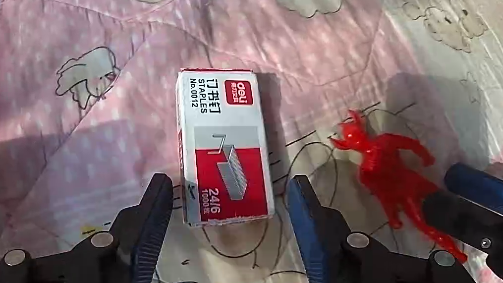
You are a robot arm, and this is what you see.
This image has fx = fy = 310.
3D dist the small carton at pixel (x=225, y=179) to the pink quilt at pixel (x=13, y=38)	151 millimeters
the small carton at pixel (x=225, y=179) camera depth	125 millimeters
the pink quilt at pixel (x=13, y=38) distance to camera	149 millimeters
